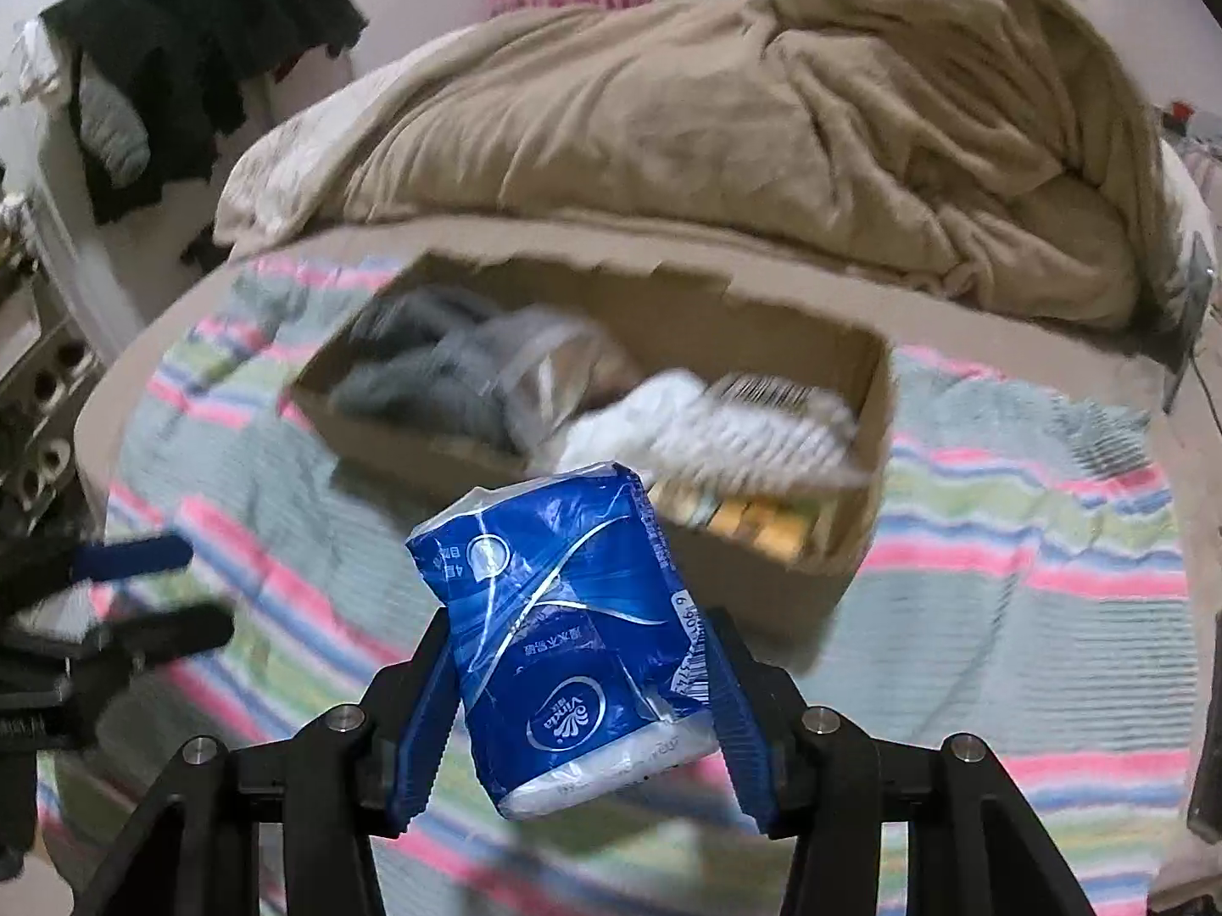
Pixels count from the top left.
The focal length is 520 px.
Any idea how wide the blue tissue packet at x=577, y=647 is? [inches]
2.0 inches wide.
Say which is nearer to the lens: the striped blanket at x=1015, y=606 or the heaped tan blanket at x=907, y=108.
The striped blanket is nearer the lens.
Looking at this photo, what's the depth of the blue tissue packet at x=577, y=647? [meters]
0.102 meters, roughly.
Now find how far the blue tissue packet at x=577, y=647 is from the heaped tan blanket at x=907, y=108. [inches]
Looks like 19.1 inches.
